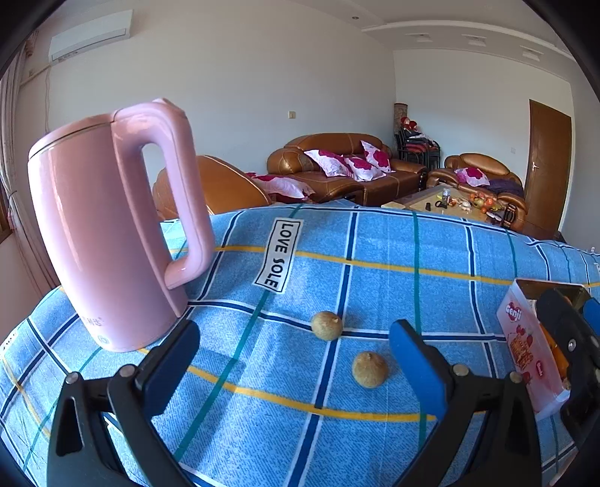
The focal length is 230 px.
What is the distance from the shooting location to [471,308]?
0.192 m

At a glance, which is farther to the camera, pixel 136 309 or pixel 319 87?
pixel 319 87

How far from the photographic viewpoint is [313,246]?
0.847 feet

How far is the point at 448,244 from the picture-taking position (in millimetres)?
231

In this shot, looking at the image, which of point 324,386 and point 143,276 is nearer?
point 324,386

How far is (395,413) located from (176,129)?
10.11 inches

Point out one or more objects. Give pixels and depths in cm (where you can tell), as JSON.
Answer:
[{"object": "pink tin box", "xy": [525, 337]}, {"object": "pink kettle", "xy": [109, 232], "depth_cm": 13.9}, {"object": "blue plaid tablecloth", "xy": [375, 292], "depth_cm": 22.2}]

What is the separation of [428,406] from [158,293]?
0.224 m

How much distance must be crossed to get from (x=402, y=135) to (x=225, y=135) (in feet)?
9.426

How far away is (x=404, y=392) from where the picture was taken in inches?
5.40

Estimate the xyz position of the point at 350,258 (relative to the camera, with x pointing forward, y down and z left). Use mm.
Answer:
(246, 3, -62)

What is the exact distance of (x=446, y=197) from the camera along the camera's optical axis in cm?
136.6

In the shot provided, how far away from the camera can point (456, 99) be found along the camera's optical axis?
244.4 centimetres

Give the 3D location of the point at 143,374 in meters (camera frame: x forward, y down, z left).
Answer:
(0.061, 0.042, 0.053)

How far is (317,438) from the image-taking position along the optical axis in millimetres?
115

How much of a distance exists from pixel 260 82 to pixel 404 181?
198.1 cm

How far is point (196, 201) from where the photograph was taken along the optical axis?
0.541ft

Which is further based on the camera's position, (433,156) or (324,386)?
(433,156)
